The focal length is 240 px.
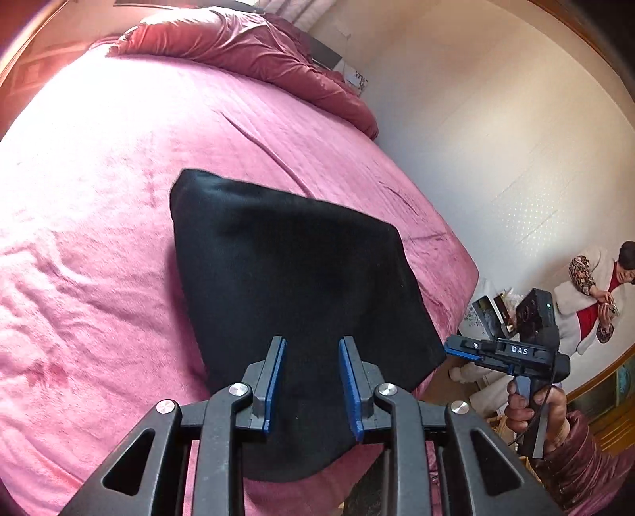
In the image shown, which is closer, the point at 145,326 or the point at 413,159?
the point at 145,326

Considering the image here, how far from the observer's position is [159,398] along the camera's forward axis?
0.432 feet

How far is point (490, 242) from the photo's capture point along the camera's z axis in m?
1.490

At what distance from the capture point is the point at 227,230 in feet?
0.552

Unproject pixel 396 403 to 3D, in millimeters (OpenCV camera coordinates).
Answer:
(28, 42, 69)

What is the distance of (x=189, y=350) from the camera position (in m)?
0.164

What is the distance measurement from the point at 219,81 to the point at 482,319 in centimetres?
196.7

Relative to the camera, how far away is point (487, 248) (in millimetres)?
1512

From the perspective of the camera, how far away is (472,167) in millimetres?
1469

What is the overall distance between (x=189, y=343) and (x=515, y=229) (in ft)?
6.649

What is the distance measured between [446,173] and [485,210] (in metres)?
0.436

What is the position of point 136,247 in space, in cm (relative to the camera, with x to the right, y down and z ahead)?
(-15.7, -2.6, 17.5)

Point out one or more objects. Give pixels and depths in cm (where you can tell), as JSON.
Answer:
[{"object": "pink bed", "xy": [119, 246], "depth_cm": 16.5}, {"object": "crumpled red duvet", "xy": [246, 44]}, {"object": "person", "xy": [595, 294]}, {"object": "black pants", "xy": [294, 294]}]

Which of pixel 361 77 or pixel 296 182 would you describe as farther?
pixel 361 77

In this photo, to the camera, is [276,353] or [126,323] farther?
[126,323]

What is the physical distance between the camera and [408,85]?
164.0 centimetres

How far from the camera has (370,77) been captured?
1883mm

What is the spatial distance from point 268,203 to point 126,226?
141mm
